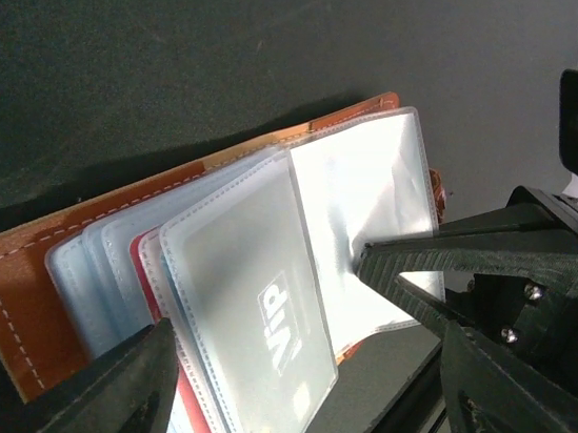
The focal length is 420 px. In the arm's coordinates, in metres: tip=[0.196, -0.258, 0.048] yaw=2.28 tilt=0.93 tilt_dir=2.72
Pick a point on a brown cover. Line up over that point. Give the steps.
Brown cover: pixel (17, 306)
Going straight down, the gripper lands at: (241, 322)
Gap right in the picture: about -0.046 m
Gap up in the picture: about 0.013 m
Picture right, in the arm's axes = (cos(yaw), sin(yaw)) = (cos(2.28), sin(2.28)) = (-0.651, 0.759)
Picture up, in the arm's axes = (-sin(yaw), cos(yaw)) = (-0.759, -0.651)
Move = gap right * picture right + gap up * picture up = -0.046 * (-0.651, 0.759) + 0.013 * (-0.759, -0.651) = (0.020, -0.043) m
Goal = tip + move = (0.196, -0.258) + (0.020, -0.043) = (0.216, -0.301) m
Distance to move = sqrt(0.020^2 + (-0.043)^2) = 0.047 m
Already lined up (within 0.02 m)? 0.047 >= 0.02, so no
